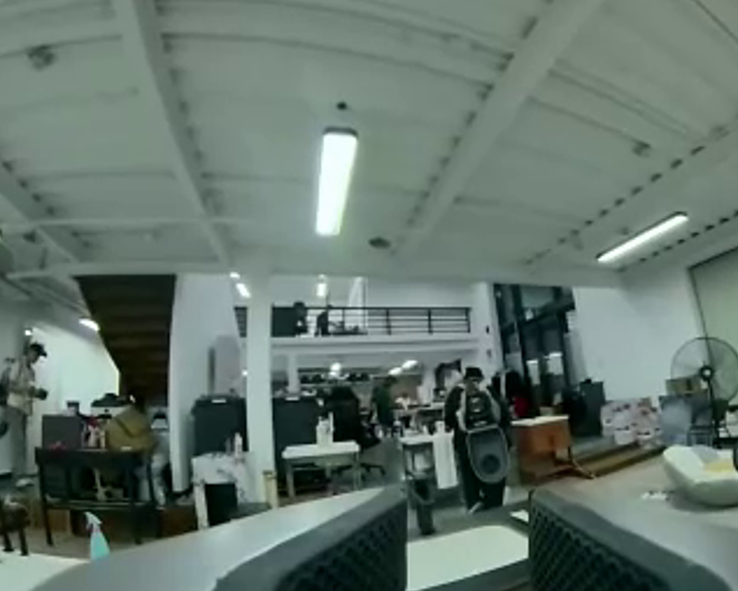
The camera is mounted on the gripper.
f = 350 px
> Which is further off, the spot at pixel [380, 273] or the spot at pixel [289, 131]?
the spot at pixel [380, 273]
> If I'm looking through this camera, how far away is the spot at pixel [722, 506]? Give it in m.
1.48 m
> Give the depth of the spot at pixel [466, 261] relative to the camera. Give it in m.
4.33 m
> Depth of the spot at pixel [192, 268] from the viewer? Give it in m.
3.75 m
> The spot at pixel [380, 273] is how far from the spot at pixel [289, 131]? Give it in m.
2.17 m
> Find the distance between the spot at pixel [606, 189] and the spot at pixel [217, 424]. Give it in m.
4.45 m
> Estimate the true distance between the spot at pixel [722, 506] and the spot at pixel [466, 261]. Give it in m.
3.74 m
